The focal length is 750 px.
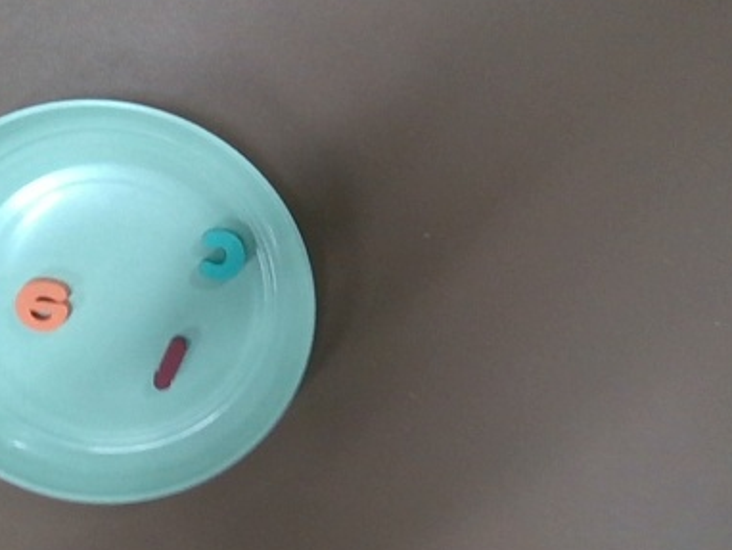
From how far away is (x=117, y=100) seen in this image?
1.095ft

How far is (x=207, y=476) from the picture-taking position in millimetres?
365

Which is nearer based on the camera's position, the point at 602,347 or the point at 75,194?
the point at 75,194

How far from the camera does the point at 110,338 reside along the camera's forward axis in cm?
35.5

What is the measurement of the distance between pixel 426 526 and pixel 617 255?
18.4 centimetres

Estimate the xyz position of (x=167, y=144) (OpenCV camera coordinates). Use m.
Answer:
(-0.089, -0.058, 0.328)

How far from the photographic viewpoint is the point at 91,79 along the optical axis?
329mm

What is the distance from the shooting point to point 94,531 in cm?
38.4

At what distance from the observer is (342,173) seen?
1.206ft

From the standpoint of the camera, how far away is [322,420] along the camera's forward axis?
0.398 metres

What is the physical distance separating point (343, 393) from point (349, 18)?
0.618ft

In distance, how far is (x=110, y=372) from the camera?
0.359 m

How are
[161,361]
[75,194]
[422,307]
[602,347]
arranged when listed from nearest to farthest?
[75,194], [161,361], [422,307], [602,347]

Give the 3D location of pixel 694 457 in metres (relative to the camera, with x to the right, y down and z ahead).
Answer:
(0.192, 0.108, 0.459)

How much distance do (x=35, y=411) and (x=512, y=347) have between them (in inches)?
9.95

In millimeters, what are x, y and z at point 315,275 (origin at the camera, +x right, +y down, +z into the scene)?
(-27, 0, 377)

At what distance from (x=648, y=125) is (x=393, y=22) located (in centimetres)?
14.3

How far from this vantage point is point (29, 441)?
0.351 metres

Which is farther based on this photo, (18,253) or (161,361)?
(161,361)

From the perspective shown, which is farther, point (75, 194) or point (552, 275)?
point (552, 275)

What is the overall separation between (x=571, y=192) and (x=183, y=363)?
0.713 ft

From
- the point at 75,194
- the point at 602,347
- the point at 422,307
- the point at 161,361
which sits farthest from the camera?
the point at 602,347

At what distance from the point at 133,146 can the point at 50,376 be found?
0.402 feet
